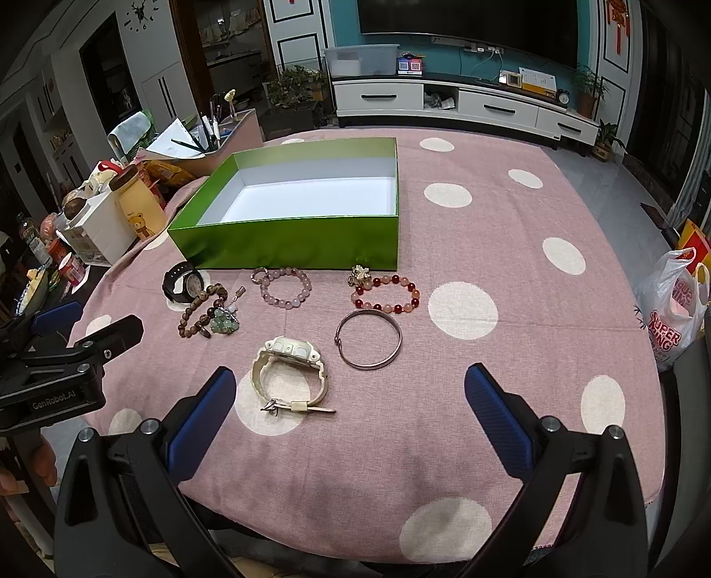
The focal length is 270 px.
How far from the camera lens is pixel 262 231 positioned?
267mm

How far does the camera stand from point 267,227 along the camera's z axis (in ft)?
0.86

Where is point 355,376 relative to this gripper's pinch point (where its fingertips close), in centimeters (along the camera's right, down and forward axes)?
(0.2, 3.8, 9.7)

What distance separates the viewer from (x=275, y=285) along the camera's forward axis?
0.30 m

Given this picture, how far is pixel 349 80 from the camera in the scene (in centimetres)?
141.5

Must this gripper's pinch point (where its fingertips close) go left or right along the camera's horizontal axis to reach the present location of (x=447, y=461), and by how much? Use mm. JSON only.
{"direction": "right", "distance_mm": 73}

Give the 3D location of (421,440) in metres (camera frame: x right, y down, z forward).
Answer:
(0.055, 0.118, 0.186)

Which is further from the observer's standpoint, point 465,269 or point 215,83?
point 215,83

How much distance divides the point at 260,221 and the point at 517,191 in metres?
0.40

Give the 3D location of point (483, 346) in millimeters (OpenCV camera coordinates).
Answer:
(121, 53, 228)

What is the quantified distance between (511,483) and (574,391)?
10.7 cm

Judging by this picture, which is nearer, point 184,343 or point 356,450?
point 356,450

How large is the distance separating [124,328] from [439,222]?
0.35 meters

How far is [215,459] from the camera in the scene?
18.4cm

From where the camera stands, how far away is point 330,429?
0.20m

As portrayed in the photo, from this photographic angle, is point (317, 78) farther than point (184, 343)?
Yes

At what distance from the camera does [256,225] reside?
25.9 centimetres

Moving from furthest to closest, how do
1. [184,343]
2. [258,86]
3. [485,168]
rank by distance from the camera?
[258,86] > [485,168] > [184,343]

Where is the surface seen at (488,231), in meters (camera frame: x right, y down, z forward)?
(0.178, -0.076, 0.320)

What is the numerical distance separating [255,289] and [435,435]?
0.779ft

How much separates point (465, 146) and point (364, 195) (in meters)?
0.29

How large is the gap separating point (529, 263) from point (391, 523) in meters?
0.31

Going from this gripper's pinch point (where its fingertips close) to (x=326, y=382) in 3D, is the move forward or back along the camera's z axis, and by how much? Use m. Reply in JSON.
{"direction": "forward", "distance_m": 0.087}

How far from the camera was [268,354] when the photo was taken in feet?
0.72

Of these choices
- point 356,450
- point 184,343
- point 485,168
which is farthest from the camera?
point 485,168

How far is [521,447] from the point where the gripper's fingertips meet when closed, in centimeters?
8.6

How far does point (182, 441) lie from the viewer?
0.203 feet
